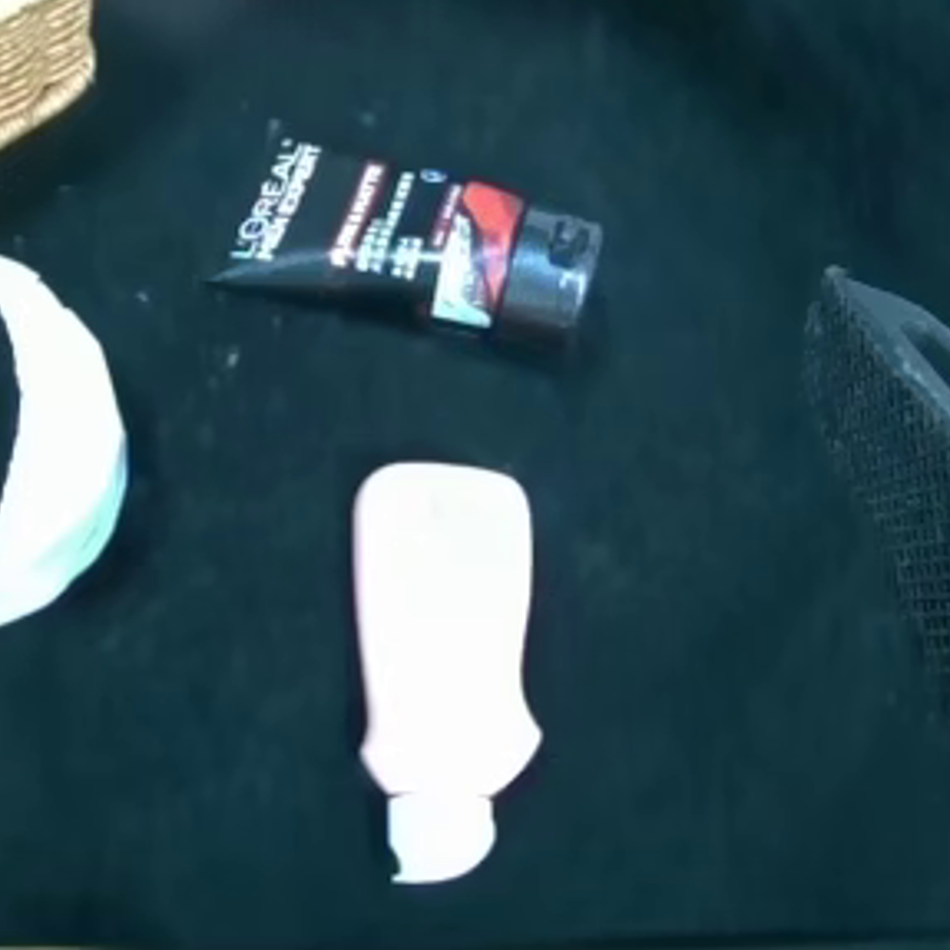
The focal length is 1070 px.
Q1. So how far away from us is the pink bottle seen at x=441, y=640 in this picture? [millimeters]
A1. about 302 millimeters

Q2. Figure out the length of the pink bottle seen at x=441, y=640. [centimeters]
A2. about 11.3 centimeters

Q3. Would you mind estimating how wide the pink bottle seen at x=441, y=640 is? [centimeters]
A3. about 4.7 centimeters

